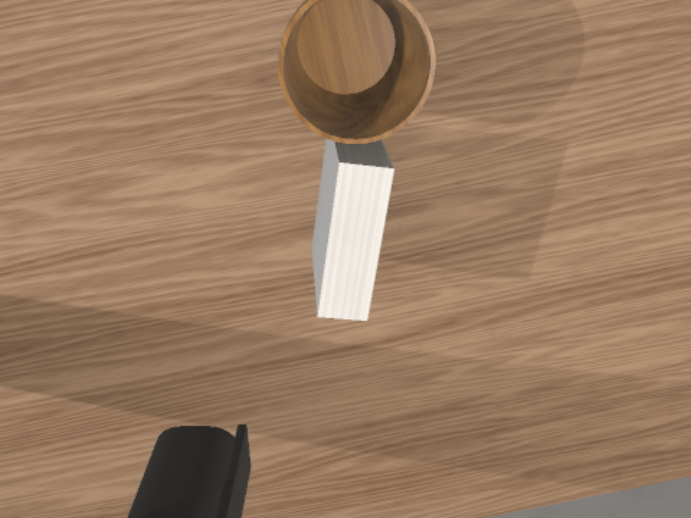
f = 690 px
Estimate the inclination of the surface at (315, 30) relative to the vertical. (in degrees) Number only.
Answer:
90
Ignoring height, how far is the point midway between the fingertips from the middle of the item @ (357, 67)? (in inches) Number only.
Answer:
0.7
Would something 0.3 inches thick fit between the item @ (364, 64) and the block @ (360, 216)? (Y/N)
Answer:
N.
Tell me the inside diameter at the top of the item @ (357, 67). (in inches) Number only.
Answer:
2.6
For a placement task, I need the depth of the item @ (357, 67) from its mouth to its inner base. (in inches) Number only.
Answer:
2.3
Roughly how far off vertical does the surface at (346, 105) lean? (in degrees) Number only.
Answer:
10
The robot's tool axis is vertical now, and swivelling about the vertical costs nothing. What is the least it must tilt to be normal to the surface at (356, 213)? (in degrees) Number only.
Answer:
0
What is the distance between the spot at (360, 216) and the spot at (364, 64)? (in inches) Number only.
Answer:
3.6
